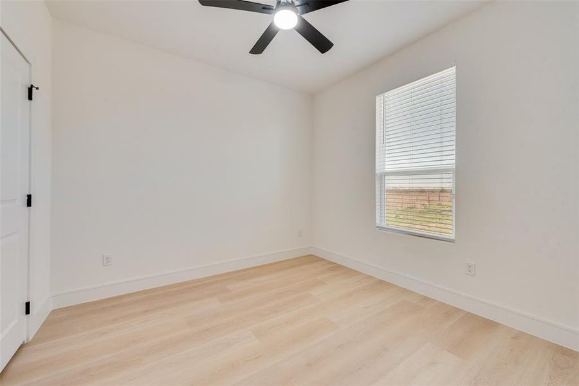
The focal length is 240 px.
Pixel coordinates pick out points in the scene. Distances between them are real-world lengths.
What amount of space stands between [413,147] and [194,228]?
2.72 m

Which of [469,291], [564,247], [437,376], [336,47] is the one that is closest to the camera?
[437,376]

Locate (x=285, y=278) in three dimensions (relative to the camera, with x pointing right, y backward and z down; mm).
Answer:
(-44, -2943, 1054)

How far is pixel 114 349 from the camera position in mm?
1654

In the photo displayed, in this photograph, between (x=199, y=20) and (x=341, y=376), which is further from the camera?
(x=199, y=20)

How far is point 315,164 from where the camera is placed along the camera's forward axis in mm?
3975

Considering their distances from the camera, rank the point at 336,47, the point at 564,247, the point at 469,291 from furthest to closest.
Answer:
the point at 336,47 > the point at 469,291 > the point at 564,247

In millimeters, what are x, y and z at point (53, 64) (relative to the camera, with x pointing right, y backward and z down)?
(-2173, -2193, -1183)

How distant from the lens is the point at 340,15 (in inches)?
84.7

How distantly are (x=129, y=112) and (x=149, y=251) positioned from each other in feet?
4.96

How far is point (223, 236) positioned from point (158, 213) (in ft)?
2.73

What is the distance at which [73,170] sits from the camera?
89.1 inches

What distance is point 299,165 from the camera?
3896 millimetres

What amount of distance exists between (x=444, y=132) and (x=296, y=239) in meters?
2.48

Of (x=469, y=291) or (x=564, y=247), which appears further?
(x=469, y=291)

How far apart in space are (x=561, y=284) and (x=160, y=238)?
3.56m

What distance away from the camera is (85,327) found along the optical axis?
190cm

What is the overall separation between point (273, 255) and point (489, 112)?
2972mm

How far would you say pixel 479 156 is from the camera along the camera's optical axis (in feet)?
6.86

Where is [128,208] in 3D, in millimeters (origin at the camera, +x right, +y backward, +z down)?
(-1711, -2527, 167)

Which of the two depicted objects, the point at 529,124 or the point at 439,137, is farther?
the point at 439,137

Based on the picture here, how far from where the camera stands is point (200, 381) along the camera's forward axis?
138cm

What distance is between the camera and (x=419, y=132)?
101 inches
